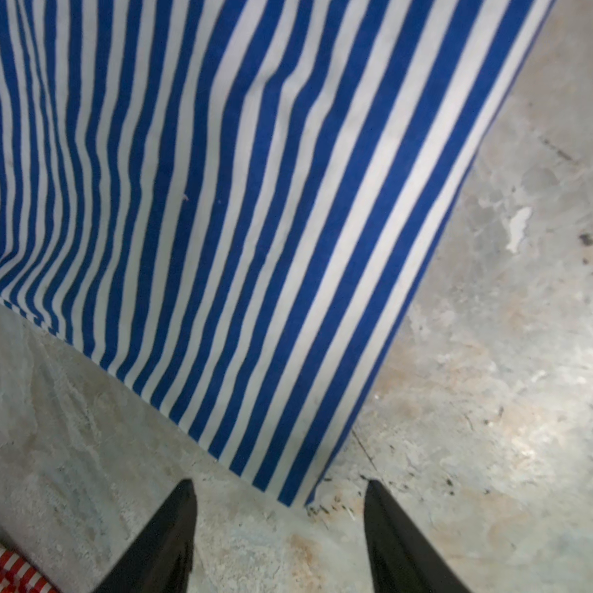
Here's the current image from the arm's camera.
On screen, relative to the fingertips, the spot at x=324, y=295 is higher.
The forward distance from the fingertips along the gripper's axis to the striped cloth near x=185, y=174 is 6.5 cm.
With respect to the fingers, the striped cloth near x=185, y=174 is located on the left.
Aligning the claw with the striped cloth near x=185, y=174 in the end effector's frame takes 3.3 cm to the left and 7.2 cm up.
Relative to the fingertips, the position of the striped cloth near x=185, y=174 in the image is higher.
